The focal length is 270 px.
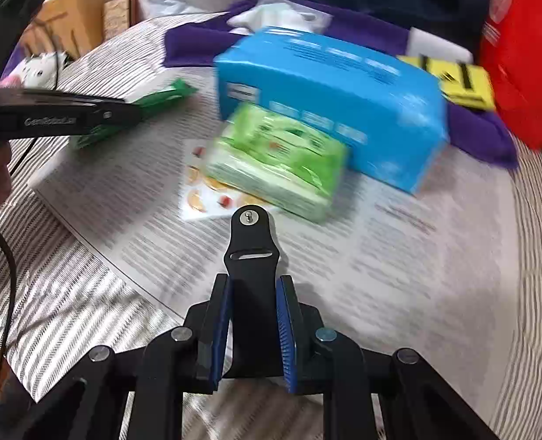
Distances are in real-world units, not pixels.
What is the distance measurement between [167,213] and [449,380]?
0.19 meters

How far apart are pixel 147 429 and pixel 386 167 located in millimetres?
180

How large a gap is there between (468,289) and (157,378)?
0.17m

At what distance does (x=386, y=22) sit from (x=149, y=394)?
46.0 cm

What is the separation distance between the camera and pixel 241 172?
152 millimetres

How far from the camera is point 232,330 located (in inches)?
4.65

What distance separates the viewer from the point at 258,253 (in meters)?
0.13

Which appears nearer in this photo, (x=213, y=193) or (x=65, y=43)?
(x=213, y=193)

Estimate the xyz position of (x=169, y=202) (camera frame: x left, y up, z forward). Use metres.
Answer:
(0.063, 0.011, 0.158)

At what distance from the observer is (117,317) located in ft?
0.40

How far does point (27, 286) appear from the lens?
0.12m

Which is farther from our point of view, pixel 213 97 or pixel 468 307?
pixel 213 97

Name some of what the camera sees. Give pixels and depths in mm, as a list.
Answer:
- light-green tissue pack (282, 157): 143 mm
- black strap (252, 240): 139 mm

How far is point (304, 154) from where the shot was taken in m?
0.14

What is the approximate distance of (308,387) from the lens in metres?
0.07

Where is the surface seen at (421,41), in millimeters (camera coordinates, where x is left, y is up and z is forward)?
(-189, 215, 239)

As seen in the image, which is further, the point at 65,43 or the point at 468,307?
the point at 65,43

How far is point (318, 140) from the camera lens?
149mm
